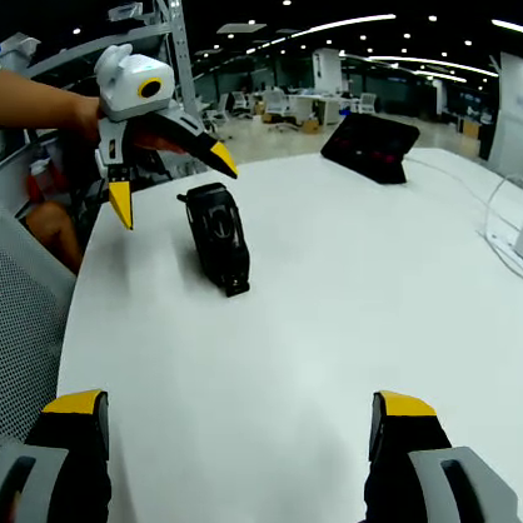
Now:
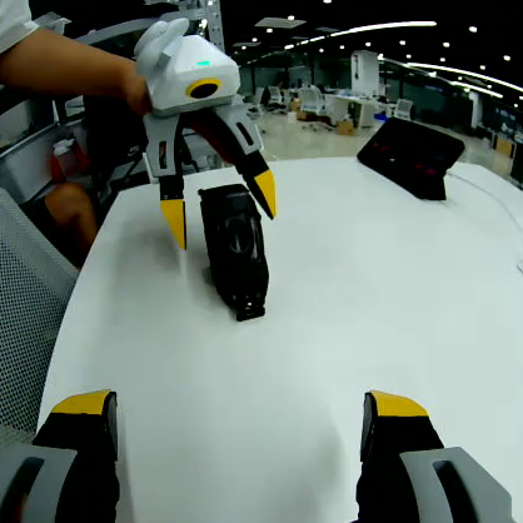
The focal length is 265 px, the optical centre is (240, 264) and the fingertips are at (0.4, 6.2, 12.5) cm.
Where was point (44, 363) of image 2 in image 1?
[52, 366]
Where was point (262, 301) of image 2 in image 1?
[246, 278]
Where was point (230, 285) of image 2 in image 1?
[218, 267]
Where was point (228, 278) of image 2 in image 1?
[215, 260]
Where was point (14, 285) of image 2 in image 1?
[18, 293]
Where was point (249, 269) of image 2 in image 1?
[233, 251]
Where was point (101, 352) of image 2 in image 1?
[104, 353]
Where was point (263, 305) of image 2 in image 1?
[247, 281]
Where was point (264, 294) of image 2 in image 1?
[247, 272]
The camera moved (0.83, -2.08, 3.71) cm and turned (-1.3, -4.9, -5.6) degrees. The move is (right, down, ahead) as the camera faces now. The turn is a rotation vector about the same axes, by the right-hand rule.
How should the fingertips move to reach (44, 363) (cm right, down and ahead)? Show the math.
Match in image 1: (52, 366)
Lens distortion: too large to triangulate
Estimated depth ≈ 20.9 cm
Right of the camera ≈ -20.6 cm
Down from the camera ≈ 10.4 cm
Offset = (right, down, depth) − fingertips = (-20.6, 10.4, 20.9) − (0.4, 6.2, 12.5) = (-21.0, 4.2, 8.4) cm
Between the fingers? no
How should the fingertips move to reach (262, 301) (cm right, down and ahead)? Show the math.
Match in image 1: (246, 278)
Lens distortion: small
With the camera's turn undone = (246, 278) rotated by (1.3, 4.9, 5.6) degrees = (268, 274)
Parallax in y = 274 − 301 = -27 px
Pixels from centre = 274 − 264 = 10 px
Depth = (focal length × move down − pixels from centre × move ahead) / parallax = (265 × (-2.08) − 10 × 3.71) / (-27) = (-551.2 − 37.1) / (-27) = -588.3 / (-27) = 21.8 cm
Right of the camera = (x − centre x) × depth / focal length = (262 − 240) × 21.8 / 265 = 1.8 cm
Down from the camera = (y − centre y) × depth / focal length = (301 − 264) × 21.8 / 265 = 3.0 cm
Offset = (right, down, depth) − fingertips = (1.8, 3.0, 21.8) − (0.4, 6.2, 12.5) = (1.4, -3.2, 9.3) cm
Between the fingers? no
